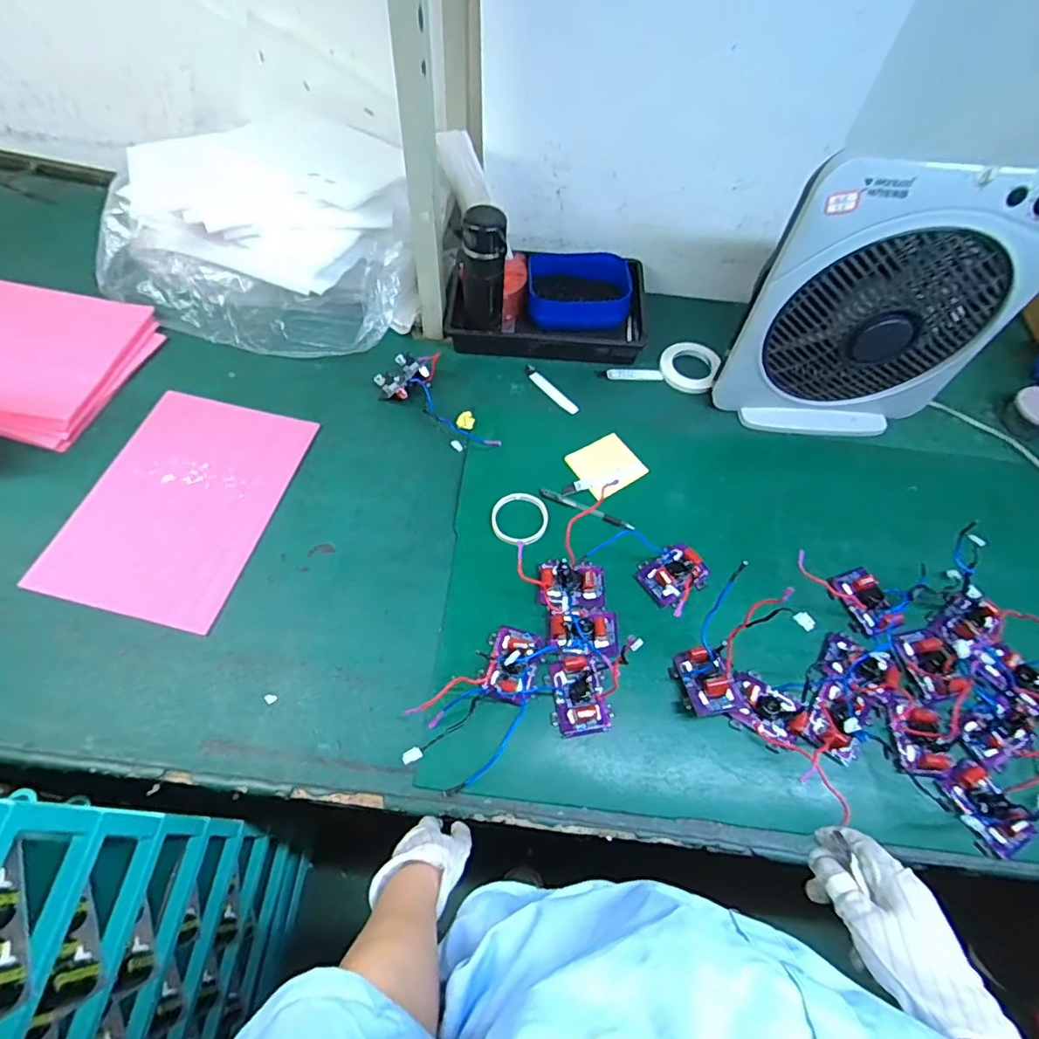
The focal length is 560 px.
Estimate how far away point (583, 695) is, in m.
0.728
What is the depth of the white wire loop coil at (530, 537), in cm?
87.2
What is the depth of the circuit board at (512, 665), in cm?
74.4
